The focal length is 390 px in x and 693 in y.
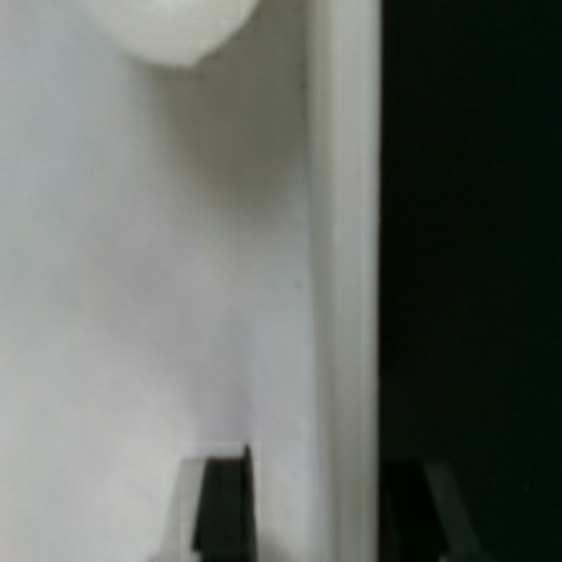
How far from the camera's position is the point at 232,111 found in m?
0.078

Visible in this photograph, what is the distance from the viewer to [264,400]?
7.2 centimetres

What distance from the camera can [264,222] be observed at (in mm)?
82

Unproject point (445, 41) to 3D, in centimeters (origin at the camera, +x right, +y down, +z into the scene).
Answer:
(3.3, -2.8, 8.3)

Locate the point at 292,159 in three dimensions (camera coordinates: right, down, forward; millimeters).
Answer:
(1, -13, 76)

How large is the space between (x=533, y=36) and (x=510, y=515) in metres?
0.063

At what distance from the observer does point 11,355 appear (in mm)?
81

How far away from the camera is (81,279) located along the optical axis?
8.0 centimetres

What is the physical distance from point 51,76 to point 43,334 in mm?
29

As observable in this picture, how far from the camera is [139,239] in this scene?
0.081m

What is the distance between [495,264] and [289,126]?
5.4 cm

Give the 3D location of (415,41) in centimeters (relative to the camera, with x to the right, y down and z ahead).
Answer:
(2.7, -2.7, 8.2)

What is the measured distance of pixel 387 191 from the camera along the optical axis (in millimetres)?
85

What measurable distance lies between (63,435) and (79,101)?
0.040m

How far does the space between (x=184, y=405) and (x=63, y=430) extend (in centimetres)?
2.6

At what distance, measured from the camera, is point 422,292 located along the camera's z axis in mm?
93

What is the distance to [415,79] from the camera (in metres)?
0.084

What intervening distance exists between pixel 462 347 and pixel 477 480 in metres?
0.018
